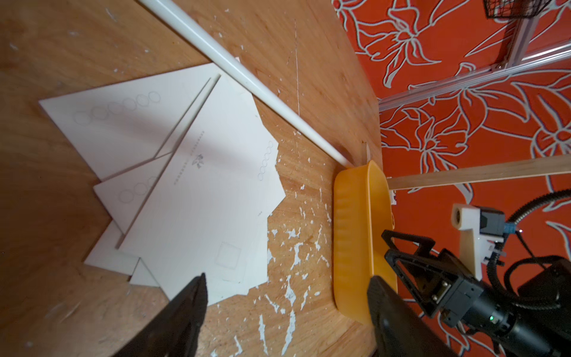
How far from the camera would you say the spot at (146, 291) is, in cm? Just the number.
12.0

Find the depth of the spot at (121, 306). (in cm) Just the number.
11.0

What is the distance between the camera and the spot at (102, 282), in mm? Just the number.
105

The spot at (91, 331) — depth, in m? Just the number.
0.100

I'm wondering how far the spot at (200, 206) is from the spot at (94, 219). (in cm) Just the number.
5.9

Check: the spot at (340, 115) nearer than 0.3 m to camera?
no

